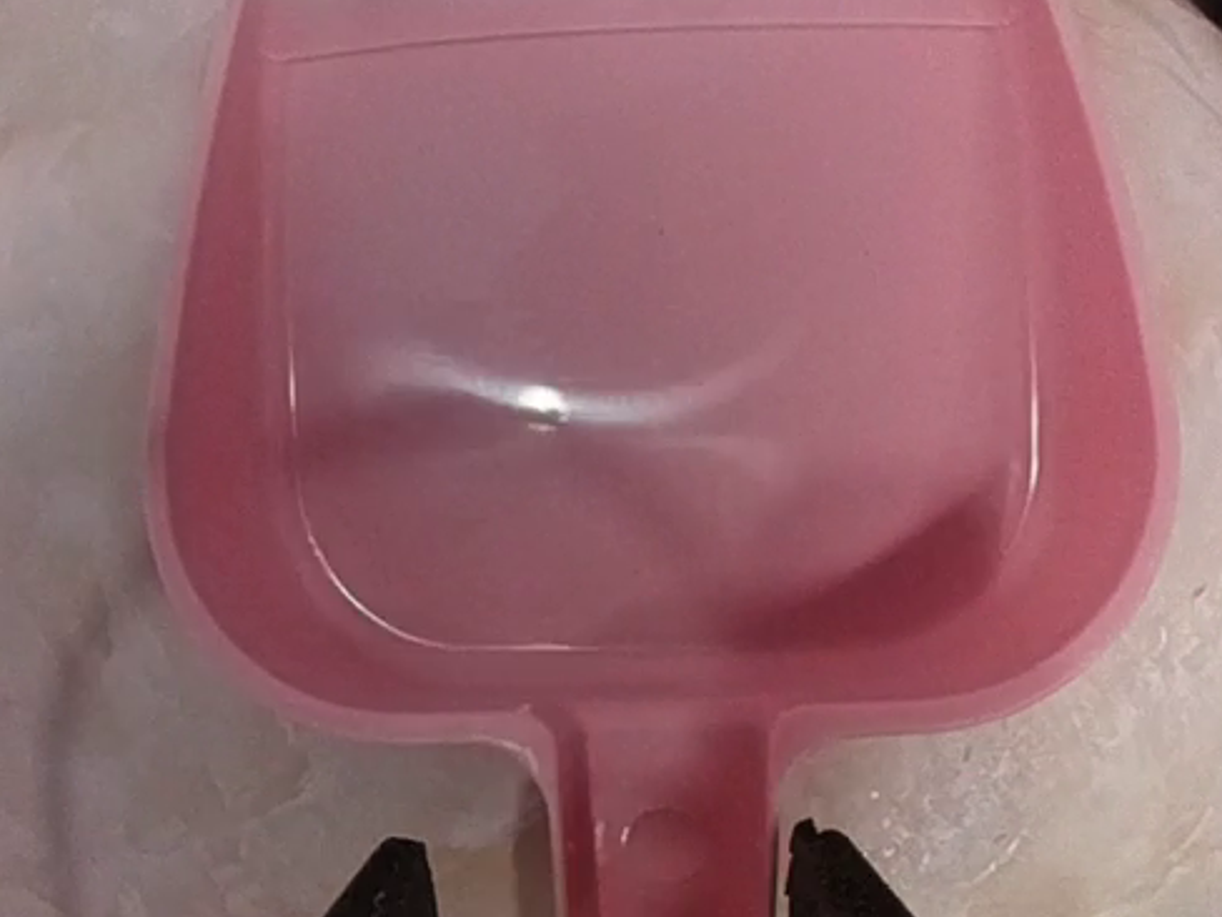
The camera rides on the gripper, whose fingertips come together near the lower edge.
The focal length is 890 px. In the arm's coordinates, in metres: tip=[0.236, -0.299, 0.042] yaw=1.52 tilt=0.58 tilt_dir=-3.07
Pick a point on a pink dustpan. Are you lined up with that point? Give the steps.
Pink dustpan: at (657, 412)
Spot straight below the gripper: (611, 875)
Gap right in the image ≈ 0.005 m
Gap up in the image ≈ 0.059 m
Image right, in the arm's axes = (cos(yaw), sin(yaw)) = (cos(1.52), sin(1.52)) = (0.051, 0.999)
Image up, in the arm's axes = (-sin(yaw), cos(yaw)) = (-0.999, 0.051)
Move = gap right × image right + gap up × image up = 0.005 × (0.051, 0.999) + 0.059 × (-0.999, 0.051) = (-0.059, 0.008) m
New position = tip + move = (0.236, -0.299) + (-0.059, 0.008) = (0.177, -0.291) m
Distance to move = √((-0.059)² + 0.008²) = 0.060 m
Lined up (within 0.02 m)? 0.060 ≥ 0.02, so no
